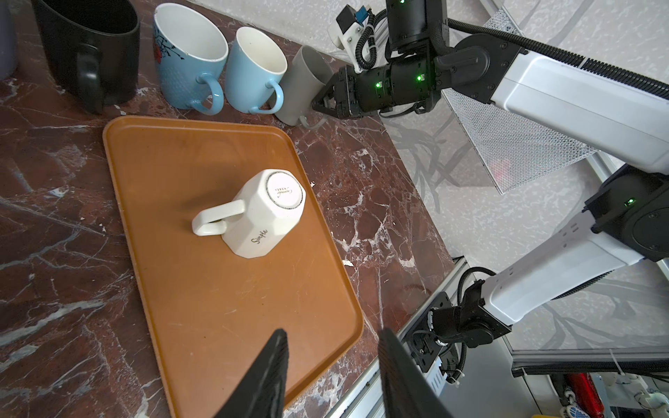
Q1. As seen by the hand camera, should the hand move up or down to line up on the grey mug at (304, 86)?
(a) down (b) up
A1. (b)

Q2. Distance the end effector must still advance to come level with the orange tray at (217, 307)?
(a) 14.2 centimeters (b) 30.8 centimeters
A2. (a)

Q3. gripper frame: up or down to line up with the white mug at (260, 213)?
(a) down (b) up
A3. (a)

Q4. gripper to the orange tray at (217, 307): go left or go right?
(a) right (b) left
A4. (b)

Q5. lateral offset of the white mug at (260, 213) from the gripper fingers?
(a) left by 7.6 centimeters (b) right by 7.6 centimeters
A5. (a)

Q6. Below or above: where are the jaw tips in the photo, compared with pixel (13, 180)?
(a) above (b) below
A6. (b)

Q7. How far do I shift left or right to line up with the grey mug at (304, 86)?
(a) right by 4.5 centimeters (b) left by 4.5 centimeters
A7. (b)

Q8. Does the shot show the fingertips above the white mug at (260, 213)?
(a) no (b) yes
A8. (a)

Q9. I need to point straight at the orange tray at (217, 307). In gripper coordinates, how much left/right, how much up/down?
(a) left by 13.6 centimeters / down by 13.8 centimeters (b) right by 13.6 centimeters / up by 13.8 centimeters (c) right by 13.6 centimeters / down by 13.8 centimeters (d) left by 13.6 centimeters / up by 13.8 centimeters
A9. (a)

